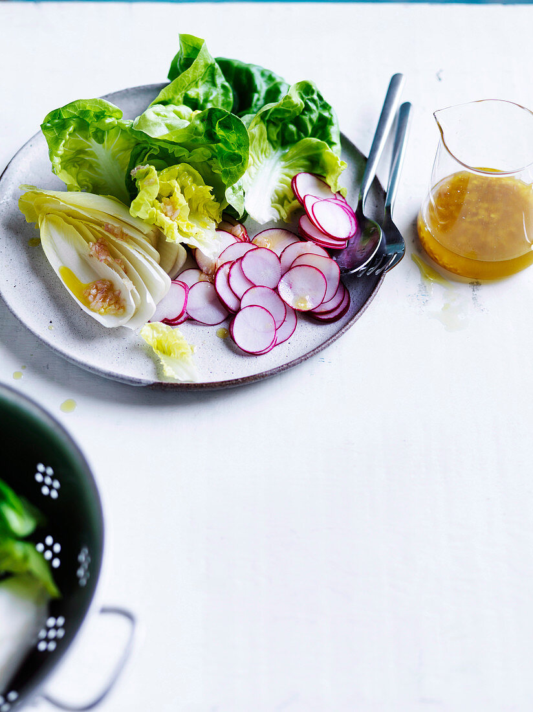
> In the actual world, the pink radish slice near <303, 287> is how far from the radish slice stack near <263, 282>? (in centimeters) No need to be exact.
A string stretched from the pink radish slice near <303, 287> to the radish slice stack near <263, 282> would measure 3 cm.
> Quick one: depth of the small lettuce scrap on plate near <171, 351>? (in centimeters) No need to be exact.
Looking through the camera, the small lettuce scrap on plate near <171, 351> is about 68 cm away.
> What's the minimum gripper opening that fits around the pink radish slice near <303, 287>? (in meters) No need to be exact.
The pink radish slice near <303, 287> measures 0.04 m across.
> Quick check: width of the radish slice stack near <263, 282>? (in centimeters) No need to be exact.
Edge to edge, the radish slice stack near <263, 282> spans 9 cm.
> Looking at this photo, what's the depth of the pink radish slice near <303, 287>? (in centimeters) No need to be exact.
The camera sees the pink radish slice near <303, 287> at a depth of 71 cm.
